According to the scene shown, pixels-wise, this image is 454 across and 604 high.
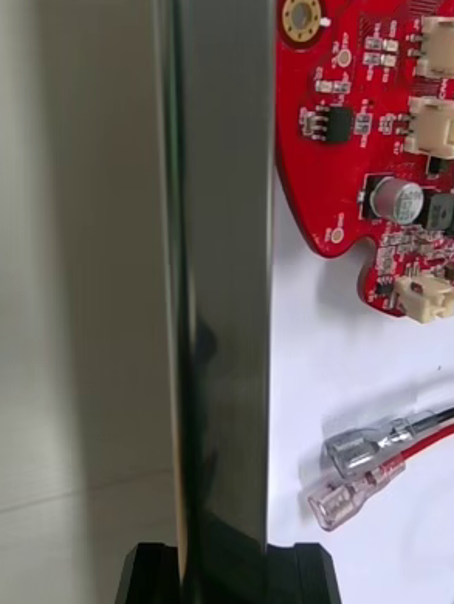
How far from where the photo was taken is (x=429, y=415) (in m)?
0.160

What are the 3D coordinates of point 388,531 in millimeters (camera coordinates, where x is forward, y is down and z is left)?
(176, 65, -46)

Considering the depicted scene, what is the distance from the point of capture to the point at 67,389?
0.118 m

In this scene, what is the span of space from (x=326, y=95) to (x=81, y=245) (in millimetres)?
52

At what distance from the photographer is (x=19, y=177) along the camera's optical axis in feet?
0.327

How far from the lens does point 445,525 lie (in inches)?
7.32

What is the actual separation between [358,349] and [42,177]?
8.3cm

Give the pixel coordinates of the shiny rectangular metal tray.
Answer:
(222, 157)

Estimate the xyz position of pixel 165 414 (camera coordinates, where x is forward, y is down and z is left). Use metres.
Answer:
(0.128, 0.023, 0.013)

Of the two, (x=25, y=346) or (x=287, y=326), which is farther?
(x=287, y=326)

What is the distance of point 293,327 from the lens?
0.136 meters

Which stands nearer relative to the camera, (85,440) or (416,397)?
(85,440)

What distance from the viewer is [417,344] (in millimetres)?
152

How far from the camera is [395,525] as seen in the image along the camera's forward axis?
0.176m

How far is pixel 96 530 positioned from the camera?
0.437 ft

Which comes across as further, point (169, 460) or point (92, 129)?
point (169, 460)

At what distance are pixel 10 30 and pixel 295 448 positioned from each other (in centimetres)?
10.9
